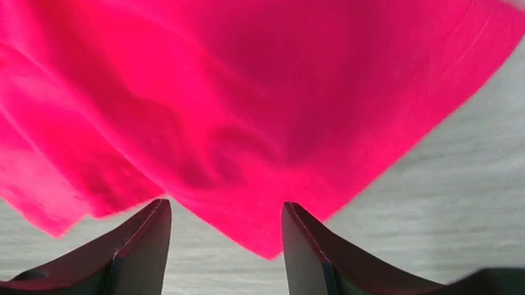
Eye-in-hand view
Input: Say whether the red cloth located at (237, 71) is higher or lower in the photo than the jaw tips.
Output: In the photo, the red cloth located at (237, 71) appears higher than the jaw tips.
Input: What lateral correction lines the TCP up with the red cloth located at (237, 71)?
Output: The TCP must translate sideways to align with the red cloth located at (237, 71), by 0.5 cm to the right.
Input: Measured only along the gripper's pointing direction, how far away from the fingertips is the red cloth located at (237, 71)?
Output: Along the tool axis, the red cloth located at (237, 71) sits beyond the tool tip by 3.5 cm.
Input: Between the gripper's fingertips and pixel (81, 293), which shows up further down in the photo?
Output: In the photo, pixel (81, 293) appears further down.
